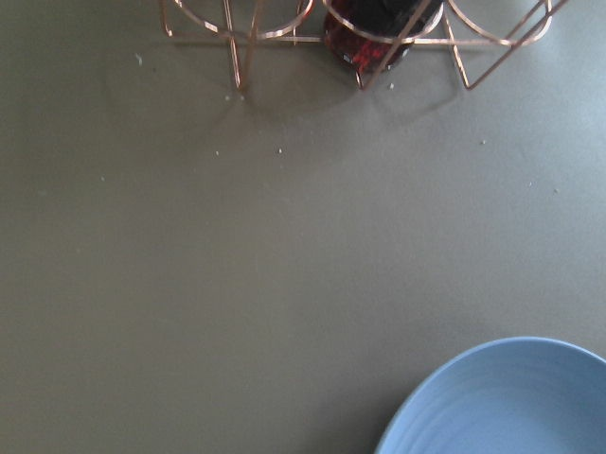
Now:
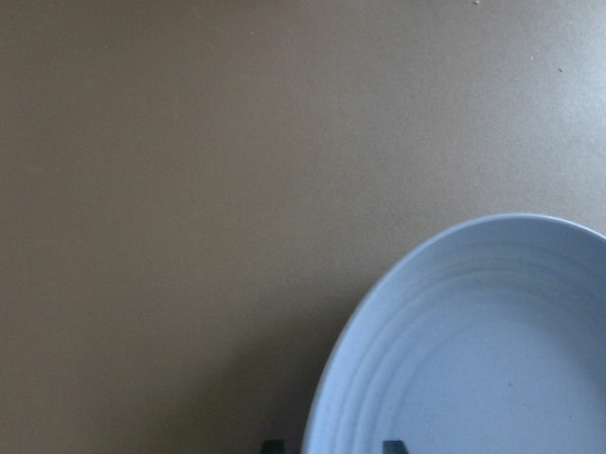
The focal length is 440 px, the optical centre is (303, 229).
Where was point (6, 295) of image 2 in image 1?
[154, 412]
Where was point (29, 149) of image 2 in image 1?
[163, 306]
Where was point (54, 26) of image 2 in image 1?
[173, 211]
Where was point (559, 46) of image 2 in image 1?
[555, 169]
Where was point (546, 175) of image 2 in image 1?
[543, 286]
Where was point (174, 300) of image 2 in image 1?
[262, 410]
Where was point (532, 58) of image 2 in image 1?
[531, 183]
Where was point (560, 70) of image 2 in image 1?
[555, 191]
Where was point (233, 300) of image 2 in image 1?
[301, 407]
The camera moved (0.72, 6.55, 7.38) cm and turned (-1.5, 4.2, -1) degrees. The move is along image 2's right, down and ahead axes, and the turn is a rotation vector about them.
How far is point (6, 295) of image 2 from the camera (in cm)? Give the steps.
In image 1: (154, 412)
Lens distortion: small
Without the rotation = (154, 412) rotated by (1.5, -4.2, 1) degrees = (116, 401)
Parallax in x = 116 - 6 = 110 px
Pixels from centre = 116 - 303 = -187 px
Depth = (focal length × move right - pixels from centre × move ahead) / parallax = (440 × 0.72 - (-187) × 7.38) / 110 = (316.8 - (-1380.06)) / 110 = 1696.86 / 110 = 15.4 cm
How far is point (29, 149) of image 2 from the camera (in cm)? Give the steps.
In image 1: (163, 306)
Lens distortion: small
Without the rotation = (163, 306) rotated by (1.5, -4.2, 1) degrees = (126, 293)
Parallax in y = 293 - 149 = 144 px
Pixels from centre = 293 - 229 = 64 px
Depth = (focal length × move down - pixels from centre × move ahead) / parallax = (440 × 6.55 - 64 × 7.38) / 144 = (2882 - 472.32) / 144 = 2409.68 / 144 = 16.7 cm
